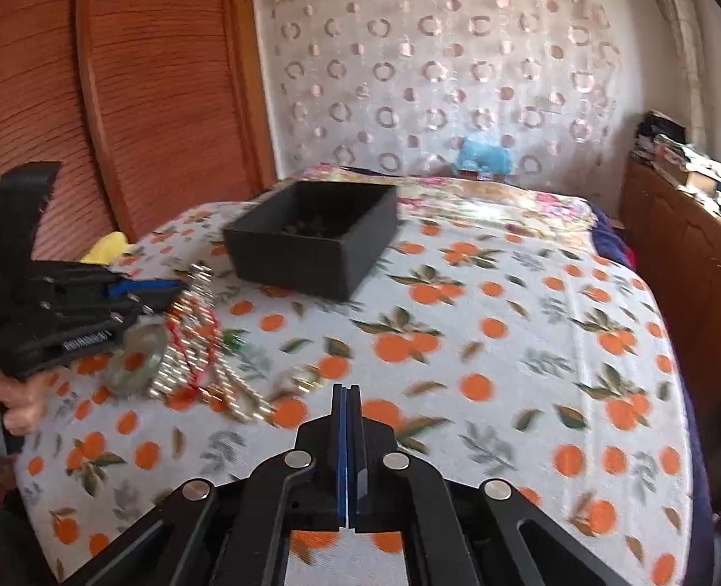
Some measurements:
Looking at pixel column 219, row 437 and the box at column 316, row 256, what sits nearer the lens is pixel column 219, row 437.
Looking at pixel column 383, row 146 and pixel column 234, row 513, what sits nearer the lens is pixel column 234, row 513.
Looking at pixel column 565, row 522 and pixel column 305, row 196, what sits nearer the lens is pixel column 565, row 522.
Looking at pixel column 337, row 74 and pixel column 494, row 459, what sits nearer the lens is pixel column 494, row 459.
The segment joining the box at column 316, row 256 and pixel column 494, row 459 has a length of 7 inches.
